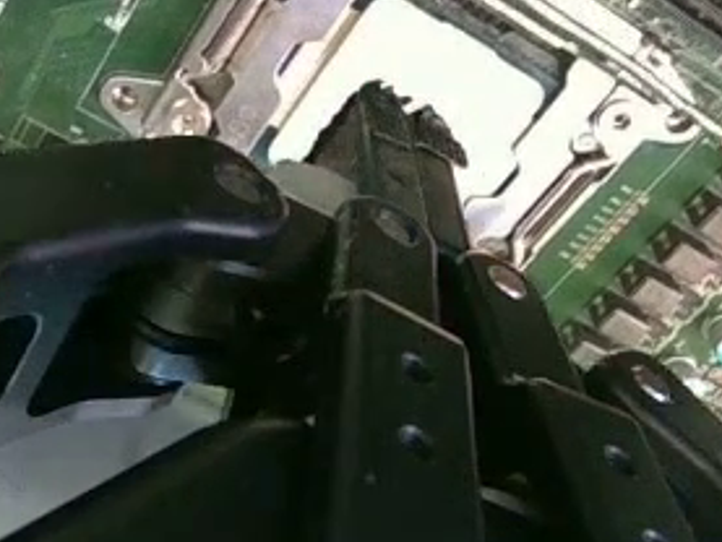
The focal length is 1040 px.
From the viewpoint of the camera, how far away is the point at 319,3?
18.2 cm

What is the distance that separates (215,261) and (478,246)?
0.12 metres

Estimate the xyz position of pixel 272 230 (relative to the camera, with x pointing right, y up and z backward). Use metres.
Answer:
(-0.009, 0.004, -0.108)

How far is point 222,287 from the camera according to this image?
10.7cm

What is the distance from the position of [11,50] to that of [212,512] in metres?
0.15

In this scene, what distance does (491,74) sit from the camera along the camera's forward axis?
0.624ft

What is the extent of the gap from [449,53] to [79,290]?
0.363 feet

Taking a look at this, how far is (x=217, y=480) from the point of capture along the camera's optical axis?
0.08 m

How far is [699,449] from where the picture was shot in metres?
0.11

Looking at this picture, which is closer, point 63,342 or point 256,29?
point 63,342

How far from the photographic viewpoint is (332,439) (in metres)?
0.08

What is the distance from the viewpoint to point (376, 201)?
0.407 ft

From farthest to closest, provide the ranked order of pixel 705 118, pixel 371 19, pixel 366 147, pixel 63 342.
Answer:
pixel 705 118
pixel 371 19
pixel 366 147
pixel 63 342

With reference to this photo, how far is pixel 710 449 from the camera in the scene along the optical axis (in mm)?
111

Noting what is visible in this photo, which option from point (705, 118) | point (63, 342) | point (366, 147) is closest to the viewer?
point (63, 342)

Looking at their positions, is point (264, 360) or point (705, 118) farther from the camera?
point (705, 118)

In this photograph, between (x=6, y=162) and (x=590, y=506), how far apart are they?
2.32 inches

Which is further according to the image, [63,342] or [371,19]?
[371,19]

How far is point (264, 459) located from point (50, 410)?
27 mm

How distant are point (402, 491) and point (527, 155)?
0.438ft

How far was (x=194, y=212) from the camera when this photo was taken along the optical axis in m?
0.10

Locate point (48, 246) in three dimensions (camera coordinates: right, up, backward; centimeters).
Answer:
(-2.7, 0.2, -8.7)

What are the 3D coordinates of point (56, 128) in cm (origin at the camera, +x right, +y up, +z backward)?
(-6.2, 2.9, -20.6)
